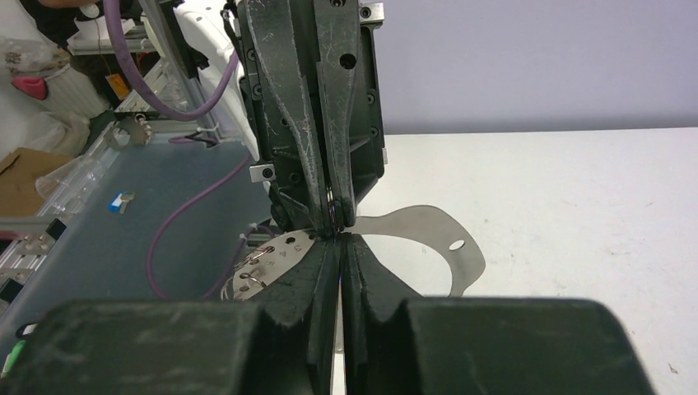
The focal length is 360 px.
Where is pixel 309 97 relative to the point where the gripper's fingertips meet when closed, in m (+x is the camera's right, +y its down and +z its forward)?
(-0.013, -0.063, 0.010)

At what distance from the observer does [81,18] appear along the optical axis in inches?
44.29

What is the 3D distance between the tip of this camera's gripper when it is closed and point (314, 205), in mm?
28

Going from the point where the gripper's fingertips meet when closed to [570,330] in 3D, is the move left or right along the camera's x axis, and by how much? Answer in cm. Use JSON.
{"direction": "right", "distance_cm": 2.3}

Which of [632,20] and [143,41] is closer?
[632,20]

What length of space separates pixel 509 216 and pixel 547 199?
80 millimetres

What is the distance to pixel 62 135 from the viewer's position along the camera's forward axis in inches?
86.32

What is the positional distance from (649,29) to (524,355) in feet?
2.569

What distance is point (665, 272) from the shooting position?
19.66 inches

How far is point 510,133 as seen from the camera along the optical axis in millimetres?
723

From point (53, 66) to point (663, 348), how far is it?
2799mm

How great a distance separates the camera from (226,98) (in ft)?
1.560

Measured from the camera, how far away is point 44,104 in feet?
7.113

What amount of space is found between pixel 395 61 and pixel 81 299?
0.654 metres

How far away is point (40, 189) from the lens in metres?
0.648

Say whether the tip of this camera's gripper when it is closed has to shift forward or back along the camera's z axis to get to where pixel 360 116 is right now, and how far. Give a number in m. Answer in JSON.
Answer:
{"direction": "forward", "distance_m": 0.037}

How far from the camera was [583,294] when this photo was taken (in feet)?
1.614

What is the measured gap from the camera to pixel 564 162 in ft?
2.161

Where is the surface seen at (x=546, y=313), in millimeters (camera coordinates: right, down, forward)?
(19, 11, 33)

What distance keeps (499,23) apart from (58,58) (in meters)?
2.449

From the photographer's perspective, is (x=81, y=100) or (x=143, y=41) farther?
(x=81, y=100)

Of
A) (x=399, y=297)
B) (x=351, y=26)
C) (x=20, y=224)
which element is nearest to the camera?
(x=399, y=297)

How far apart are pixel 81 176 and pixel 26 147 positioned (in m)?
1.909

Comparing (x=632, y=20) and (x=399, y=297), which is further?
(x=632, y=20)

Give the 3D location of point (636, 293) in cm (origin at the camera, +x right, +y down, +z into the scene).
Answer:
(39.8, 13.2, 48.4)

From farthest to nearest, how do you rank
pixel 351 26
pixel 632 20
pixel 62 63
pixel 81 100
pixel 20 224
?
pixel 81 100 → pixel 62 63 → pixel 20 224 → pixel 632 20 → pixel 351 26

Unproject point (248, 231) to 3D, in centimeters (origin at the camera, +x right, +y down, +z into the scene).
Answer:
(-16.4, 5.9, 60.2)
